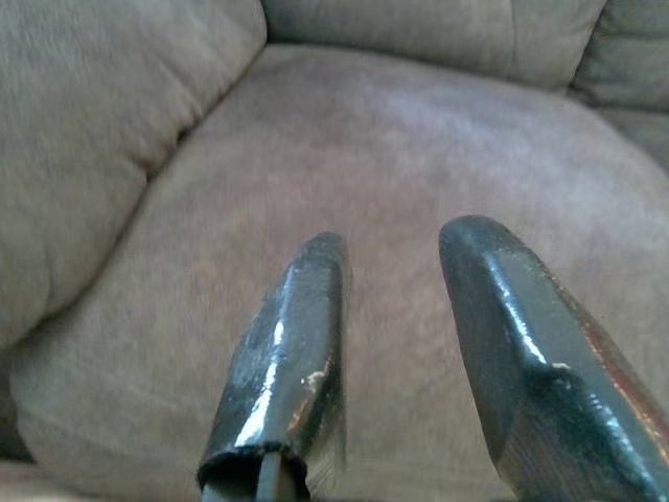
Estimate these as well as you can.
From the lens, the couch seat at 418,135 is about 14.8 in away.
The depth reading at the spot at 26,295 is 7.6 in.
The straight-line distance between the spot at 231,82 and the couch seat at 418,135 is 7.9 in.
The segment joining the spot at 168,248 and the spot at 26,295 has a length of 3.2 in.
